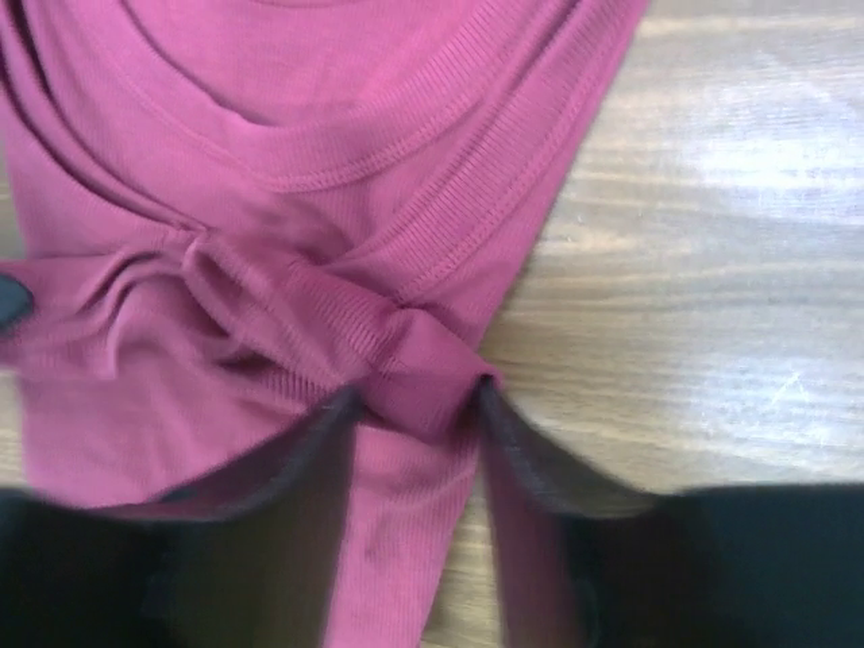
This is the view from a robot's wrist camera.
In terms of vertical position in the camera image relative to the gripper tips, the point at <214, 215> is further up.
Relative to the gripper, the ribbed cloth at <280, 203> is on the left.
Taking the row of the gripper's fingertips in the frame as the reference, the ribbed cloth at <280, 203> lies above it.
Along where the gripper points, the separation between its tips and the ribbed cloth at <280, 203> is 6.8 cm.
